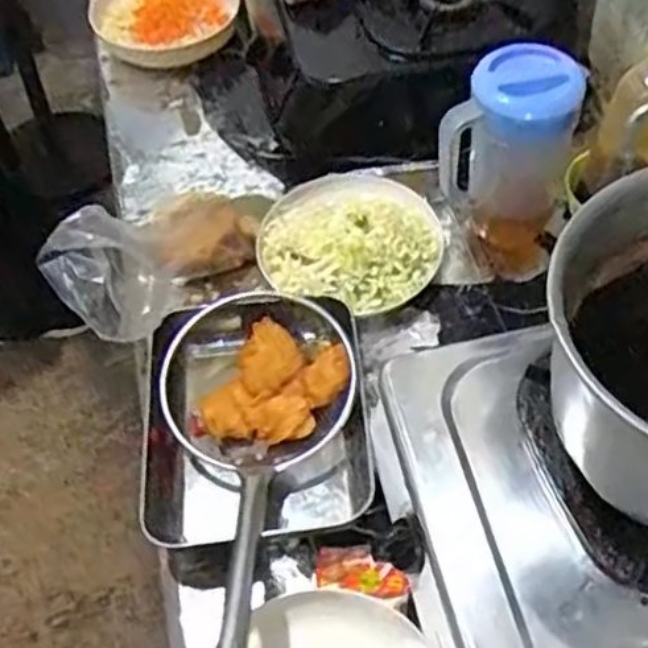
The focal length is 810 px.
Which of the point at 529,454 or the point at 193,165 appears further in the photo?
the point at 193,165

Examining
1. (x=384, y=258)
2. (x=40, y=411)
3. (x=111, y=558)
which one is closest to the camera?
(x=384, y=258)

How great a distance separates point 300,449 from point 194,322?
16.3 centimetres

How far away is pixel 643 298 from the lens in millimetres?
638

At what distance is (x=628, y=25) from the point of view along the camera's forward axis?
979mm

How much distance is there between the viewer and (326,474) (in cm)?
72.3

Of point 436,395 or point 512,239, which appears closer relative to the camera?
point 436,395

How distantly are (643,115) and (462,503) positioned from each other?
0.29 meters

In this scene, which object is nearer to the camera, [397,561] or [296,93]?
[397,561]

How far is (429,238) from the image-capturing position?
0.88m

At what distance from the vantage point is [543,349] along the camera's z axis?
61.8 centimetres

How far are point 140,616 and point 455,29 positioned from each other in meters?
1.19

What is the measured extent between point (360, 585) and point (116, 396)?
1.27 metres

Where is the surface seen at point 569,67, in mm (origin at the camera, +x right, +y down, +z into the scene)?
(229, -234, 770)

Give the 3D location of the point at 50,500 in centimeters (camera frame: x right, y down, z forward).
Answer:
(-57.1, 37.6, 173.0)

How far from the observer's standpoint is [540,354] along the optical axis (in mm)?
617

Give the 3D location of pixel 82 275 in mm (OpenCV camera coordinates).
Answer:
(-222, -42, 787)

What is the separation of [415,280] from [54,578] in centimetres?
114.8

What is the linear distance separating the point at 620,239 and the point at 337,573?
345 millimetres

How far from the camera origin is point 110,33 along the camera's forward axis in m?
1.25

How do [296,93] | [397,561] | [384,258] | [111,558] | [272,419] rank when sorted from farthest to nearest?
[111,558]
[296,93]
[384,258]
[272,419]
[397,561]

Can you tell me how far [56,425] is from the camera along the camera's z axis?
1.81 meters

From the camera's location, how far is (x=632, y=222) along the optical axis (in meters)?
0.54
